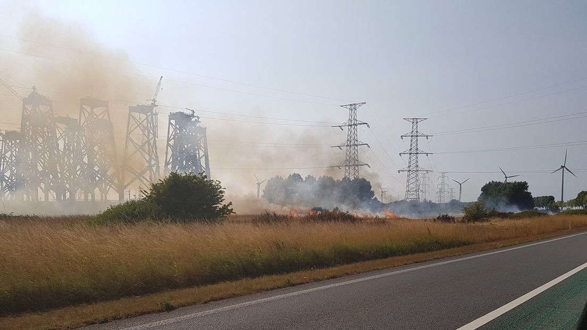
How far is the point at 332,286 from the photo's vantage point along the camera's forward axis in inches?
444

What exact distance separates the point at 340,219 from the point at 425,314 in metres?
30.0

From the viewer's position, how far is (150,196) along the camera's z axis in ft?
95.0

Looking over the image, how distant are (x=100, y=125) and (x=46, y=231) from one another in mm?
59937

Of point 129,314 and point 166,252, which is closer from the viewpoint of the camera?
point 129,314

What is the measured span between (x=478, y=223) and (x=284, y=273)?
3540 centimetres

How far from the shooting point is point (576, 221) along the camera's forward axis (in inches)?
2201

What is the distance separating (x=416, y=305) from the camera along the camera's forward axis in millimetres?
8836

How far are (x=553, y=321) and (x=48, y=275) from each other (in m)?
10.0

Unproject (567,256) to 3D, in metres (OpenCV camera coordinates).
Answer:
(10.77, 3.61, 18.45)

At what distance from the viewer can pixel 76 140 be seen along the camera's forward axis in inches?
2923

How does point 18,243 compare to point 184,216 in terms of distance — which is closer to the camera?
point 18,243

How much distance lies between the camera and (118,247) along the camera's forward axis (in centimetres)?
1302

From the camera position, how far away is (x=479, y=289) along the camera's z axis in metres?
10.6

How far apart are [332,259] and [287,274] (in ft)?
11.2

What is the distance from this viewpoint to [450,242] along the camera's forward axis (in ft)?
81.7

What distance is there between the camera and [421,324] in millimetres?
7316

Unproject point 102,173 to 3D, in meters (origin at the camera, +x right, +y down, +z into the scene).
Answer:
(-30.22, 1.31, 74.44)

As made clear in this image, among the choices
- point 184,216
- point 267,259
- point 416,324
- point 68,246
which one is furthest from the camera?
point 184,216

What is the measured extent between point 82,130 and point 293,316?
71124 millimetres

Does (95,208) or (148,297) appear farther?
(95,208)

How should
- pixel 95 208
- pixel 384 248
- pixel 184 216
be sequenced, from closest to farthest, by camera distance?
pixel 384 248
pixel 184 216
pixel 95 208

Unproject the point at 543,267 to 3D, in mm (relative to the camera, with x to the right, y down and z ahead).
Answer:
(7885, 3233, 14828)
